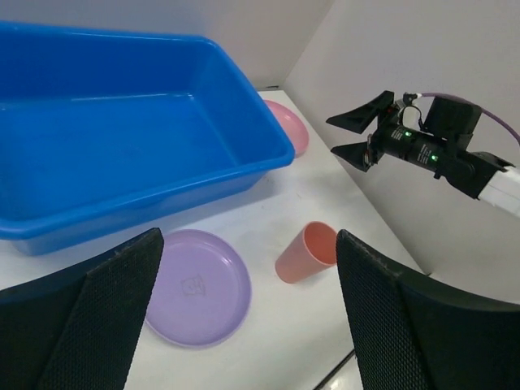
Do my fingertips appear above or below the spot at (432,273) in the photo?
The fingertips appear above the spot at (432,273) in the photo.
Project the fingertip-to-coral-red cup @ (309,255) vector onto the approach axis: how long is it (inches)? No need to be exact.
Approx. 7 inches.
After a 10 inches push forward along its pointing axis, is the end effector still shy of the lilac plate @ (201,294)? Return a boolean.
False
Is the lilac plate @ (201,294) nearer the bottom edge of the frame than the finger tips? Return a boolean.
True.
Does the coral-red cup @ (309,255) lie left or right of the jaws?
Should be right.
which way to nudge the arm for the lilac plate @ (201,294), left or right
Easy: left.
